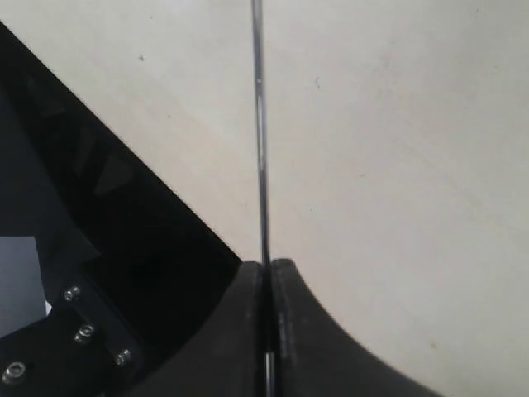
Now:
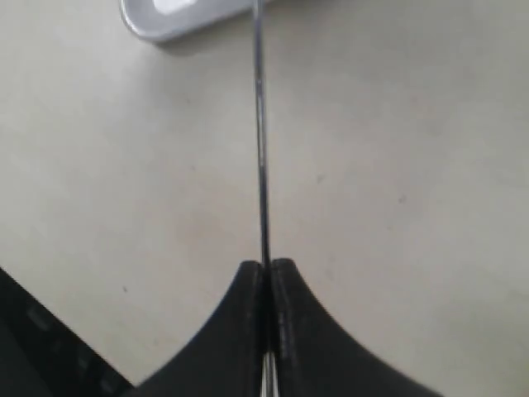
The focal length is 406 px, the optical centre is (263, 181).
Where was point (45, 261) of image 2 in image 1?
[62, 20]
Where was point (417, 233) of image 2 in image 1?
[515, 18]
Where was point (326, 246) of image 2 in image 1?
[396, 26]
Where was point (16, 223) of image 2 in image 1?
out of view
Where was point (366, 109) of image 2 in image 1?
out of view
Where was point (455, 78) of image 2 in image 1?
out of view
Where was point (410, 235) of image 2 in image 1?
[506, 20]
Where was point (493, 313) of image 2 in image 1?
out of view
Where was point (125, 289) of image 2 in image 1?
[149, 59]
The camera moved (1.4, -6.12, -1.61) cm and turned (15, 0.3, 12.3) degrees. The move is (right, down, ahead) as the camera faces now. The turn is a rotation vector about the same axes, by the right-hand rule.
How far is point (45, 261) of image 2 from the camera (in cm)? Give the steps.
Same point in image 1: (62, 20)
Lens distortion: small
Without the rotation = (62, 20) rotated by (-15, -0.3, -12.3) degrees = (53, 176)
Parallax in y = 176 - 261 = -85 px
Pixels from centre = 176 - 181 = -5 px
Depth = (focal length * move down - pixels from centre * move ahead) / parallax = (406 * (-6.12) - (-5) * (-1.61)) / (-85) = (-2484.72 - 8.05) / (-85) = -2492.77 / (-85) = 29.3 cm
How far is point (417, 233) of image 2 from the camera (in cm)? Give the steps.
Same point in image 1: (515, 18)
Lens distortion: small
Without the rotation = (515, 18) rotated by (-15, -0.3, -12.3) degrees = (466, 87)
Parallax in y = 87 - 233 = -146 px
Pixels from centre = 87 - 181 = -94 px
Depth = (focal length * move down - pixels from centre * move ahead) / parallax = (406 * (-6.12) - (-94) * (-1.61)) / (-146) = (-2484.72 - 151.34) / (-146) = -2636.06 / (-146) = 18.1 cm
